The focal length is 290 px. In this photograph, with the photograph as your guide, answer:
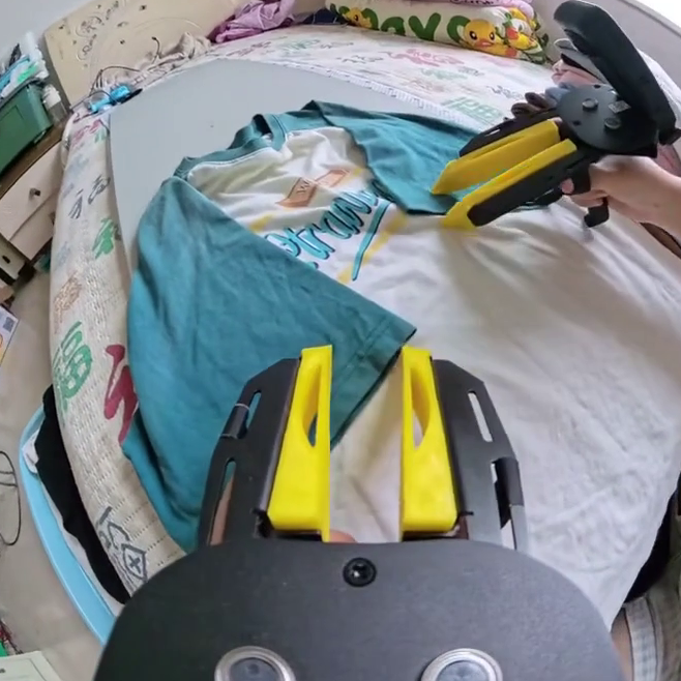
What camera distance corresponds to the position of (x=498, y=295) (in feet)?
0.794

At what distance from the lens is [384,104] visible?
0.455 metres

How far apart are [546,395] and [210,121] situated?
734mm

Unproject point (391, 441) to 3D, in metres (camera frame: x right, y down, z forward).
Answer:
(0.036, 0.072, 0.198)

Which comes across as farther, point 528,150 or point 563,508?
point 528,150

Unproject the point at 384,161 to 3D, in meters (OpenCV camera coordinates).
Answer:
(0.053, -0.234, 0.336)

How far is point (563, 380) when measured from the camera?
0.203m

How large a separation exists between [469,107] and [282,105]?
39.6 cm

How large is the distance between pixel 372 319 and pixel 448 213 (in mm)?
142

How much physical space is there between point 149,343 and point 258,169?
0.881ft

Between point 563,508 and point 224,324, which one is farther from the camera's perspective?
point 224,324

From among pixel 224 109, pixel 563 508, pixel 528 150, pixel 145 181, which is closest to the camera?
pixel 563 508

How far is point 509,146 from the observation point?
8.62 inches

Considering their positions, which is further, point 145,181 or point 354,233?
point 145,181

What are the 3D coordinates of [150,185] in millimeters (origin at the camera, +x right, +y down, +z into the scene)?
(-321, -254, 387)

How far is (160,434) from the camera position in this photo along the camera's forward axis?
0.215 meters

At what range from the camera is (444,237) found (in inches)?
10.81

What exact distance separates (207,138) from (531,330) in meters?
0.601

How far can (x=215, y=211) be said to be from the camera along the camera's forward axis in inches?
12.60

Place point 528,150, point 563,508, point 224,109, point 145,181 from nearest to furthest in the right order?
point 563,508
point 528,150
point 145,181
point 224,109

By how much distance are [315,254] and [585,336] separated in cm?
28.0

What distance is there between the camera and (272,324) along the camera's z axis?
249 millimetres

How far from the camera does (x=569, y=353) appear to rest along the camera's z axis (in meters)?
0.212
